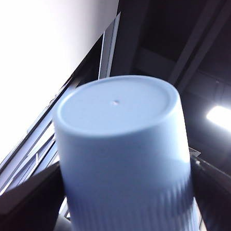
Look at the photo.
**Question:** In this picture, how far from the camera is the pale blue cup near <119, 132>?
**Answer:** 0.088 m

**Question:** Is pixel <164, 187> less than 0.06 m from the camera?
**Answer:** nope

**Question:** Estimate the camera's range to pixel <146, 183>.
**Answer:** 0.093 m

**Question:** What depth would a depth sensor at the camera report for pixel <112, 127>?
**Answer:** 0.090 m

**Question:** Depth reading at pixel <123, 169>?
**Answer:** 0.090 m

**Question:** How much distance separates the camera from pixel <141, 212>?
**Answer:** 0.095 m

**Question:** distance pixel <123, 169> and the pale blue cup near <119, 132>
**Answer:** 0.015 m

